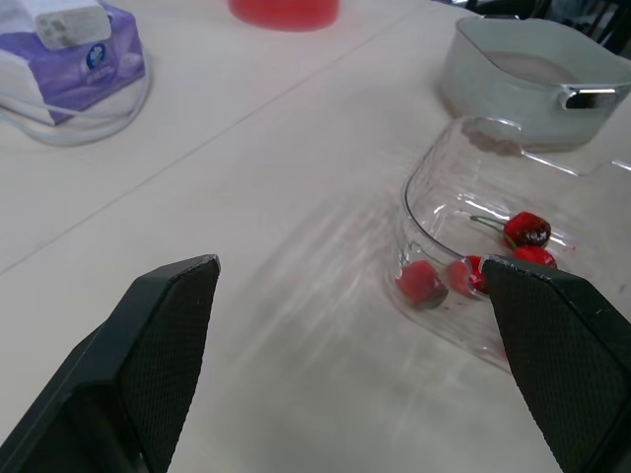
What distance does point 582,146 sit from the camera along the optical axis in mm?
413

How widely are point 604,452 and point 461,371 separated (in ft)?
0.58

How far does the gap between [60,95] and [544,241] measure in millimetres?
413

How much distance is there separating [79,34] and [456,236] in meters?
0.36

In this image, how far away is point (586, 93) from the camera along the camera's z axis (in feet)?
1.10

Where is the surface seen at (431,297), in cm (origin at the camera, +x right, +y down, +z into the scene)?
(7.3, 3.8, 24.7)

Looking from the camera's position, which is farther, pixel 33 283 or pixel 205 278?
pixel 33 283

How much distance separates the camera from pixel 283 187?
1.034 ft

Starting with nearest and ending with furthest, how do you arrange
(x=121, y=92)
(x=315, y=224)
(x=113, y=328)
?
(x=113, y=328) < (x=315, y=224) < (x=121, y=92)

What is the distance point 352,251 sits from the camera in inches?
10.91

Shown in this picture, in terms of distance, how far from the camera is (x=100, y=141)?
1.085 feet

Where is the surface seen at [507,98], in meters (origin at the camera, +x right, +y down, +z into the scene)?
(0.172, -0.126, 0.347)

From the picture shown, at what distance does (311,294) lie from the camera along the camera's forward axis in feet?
0.82

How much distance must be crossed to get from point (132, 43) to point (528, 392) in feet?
1.46

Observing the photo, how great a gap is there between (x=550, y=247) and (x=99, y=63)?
421 millimetres

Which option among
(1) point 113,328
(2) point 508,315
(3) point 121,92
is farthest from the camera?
(3) point 121,92

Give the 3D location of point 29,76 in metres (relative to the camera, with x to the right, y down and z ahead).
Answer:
(-0.237, -0.133, 0.316)

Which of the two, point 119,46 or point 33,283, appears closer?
point 33,283

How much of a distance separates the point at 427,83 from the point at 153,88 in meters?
0.31

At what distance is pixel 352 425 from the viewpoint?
0.656 feet

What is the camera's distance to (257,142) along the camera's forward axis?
35.2 centimetres

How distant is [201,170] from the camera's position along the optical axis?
31.9 centimetres

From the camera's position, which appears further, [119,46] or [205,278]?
[119,46]
